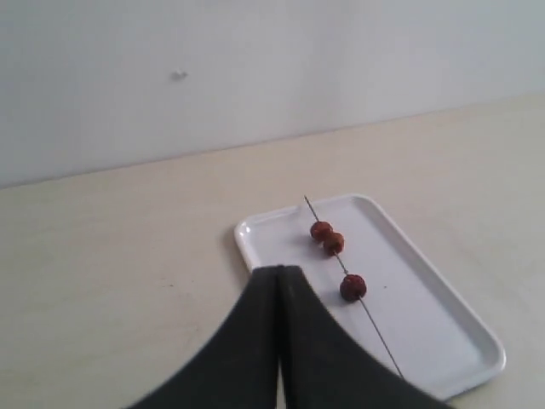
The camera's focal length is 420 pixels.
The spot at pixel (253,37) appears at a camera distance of 56.5 centimetres.
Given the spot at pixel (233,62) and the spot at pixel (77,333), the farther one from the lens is the spot at pixel (233,62).
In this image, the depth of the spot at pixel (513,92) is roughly 85.4 centimetres.
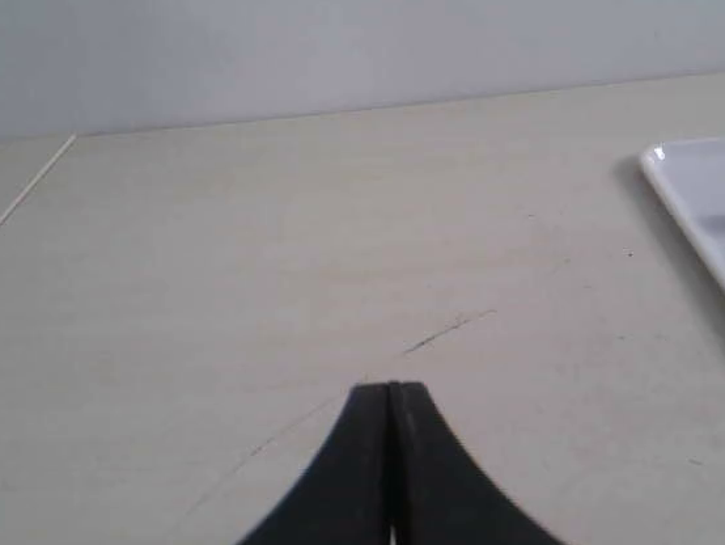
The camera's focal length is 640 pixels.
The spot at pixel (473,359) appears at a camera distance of 36.5 centimetres.
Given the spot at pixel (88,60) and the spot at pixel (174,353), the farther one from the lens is the spot at pixel (88,60).
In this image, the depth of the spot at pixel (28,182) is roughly 62.3 centimetres.
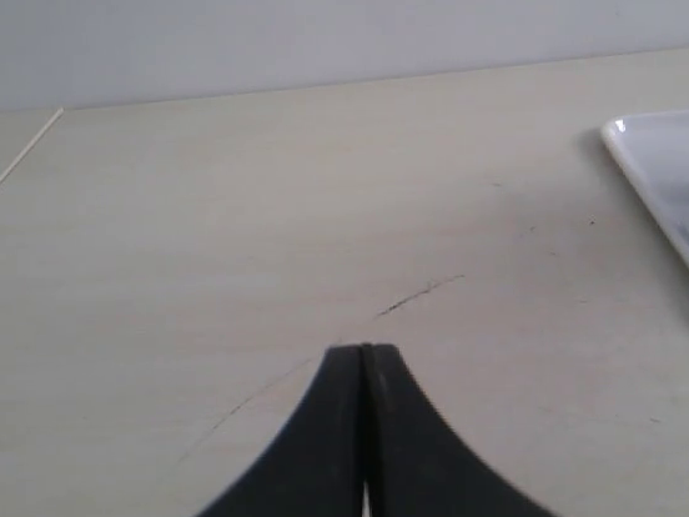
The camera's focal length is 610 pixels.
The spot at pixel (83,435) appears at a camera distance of 33.6 centimetres.
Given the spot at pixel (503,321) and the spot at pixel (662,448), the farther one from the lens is the spot at pixel (503,321).
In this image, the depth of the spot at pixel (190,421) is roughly 33.4 centimetres.
